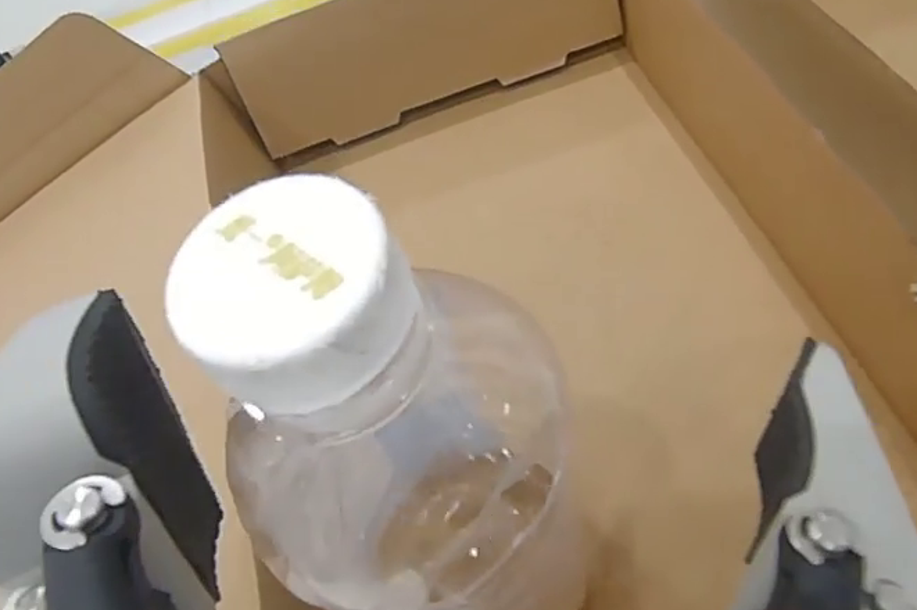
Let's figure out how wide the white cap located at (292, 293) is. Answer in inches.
I'd put it at 1.2 in.
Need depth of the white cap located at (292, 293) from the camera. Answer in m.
It's about 0.079 m away.
